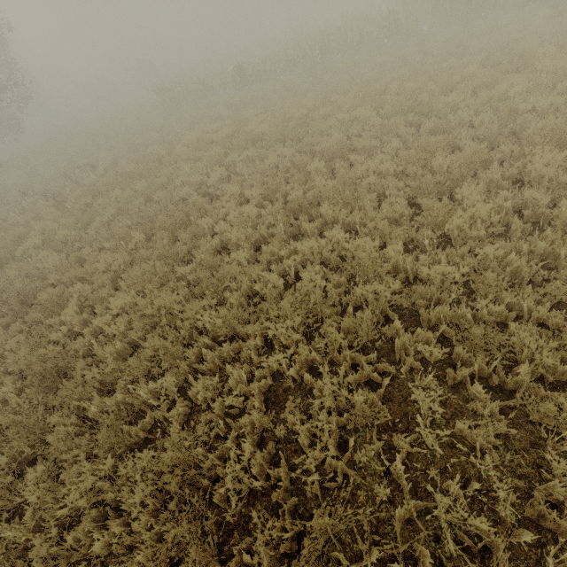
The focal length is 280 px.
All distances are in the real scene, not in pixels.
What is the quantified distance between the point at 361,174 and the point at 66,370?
7.38m

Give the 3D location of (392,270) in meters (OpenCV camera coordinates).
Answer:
(1.85, -0.22, 4.82)

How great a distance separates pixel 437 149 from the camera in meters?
6.48

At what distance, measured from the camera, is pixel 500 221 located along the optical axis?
5145mm

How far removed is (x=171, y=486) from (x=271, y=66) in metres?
24.3

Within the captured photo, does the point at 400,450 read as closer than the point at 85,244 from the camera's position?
Yes

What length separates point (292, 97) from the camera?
14.1 meters

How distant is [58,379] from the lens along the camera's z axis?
198 inches

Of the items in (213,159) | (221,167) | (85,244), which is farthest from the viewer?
(213,159)

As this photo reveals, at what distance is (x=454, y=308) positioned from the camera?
12.6 feet

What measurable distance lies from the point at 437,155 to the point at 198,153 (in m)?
8.84

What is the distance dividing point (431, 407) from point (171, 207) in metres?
7.63

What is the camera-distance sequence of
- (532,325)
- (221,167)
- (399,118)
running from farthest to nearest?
(221,167)
(399,118)
(532,325)

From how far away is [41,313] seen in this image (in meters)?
6.44

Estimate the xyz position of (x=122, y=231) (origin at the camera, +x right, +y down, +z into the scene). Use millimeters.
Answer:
(-4537, -1462, 8000)

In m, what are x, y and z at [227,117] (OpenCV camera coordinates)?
(-2.91, -8.58, 14.65)

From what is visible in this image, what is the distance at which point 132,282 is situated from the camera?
20.9 ft

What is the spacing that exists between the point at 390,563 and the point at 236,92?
24.9 metres

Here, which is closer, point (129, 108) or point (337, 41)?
point (337, 41)

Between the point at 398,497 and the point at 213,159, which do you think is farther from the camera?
the point at 213,159

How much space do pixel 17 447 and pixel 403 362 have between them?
5.41m
